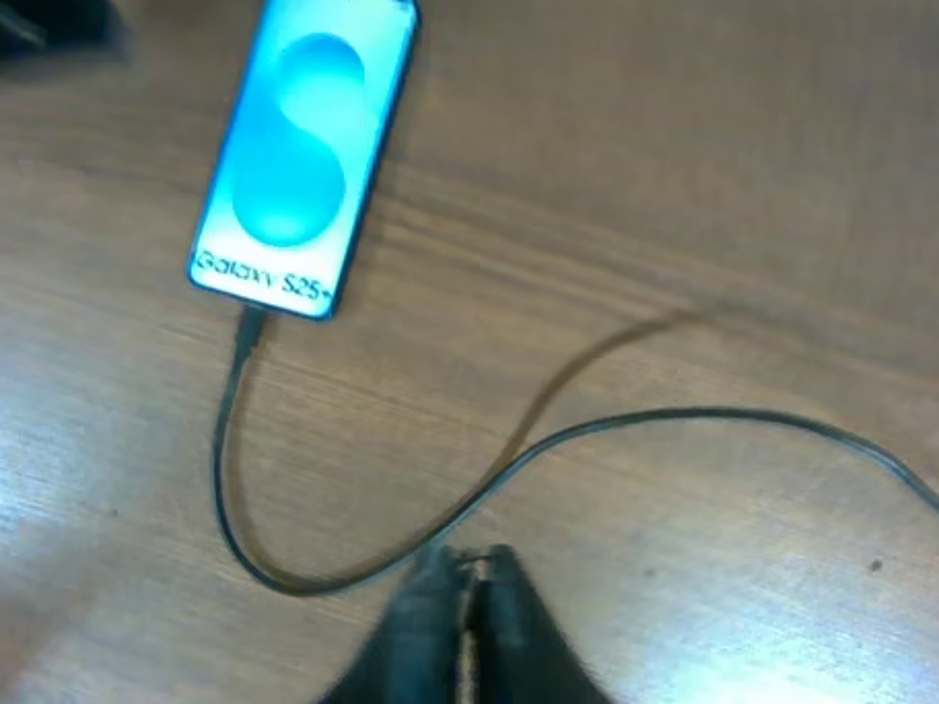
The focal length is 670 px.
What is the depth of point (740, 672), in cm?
29.3
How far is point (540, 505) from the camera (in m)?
0.305
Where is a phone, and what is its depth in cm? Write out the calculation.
Pixel: (330, 52)
Opposite edges: (233, 121), (378, 162)
Size in the image = √((378 - 233)² + (162 - 121)²) = 151 px
Real size ≈ 7.4 cm
Depth = focal length × real size / size in the image = 670 × 7.4 / 151 = 32.8 cm
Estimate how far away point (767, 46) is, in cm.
31.2
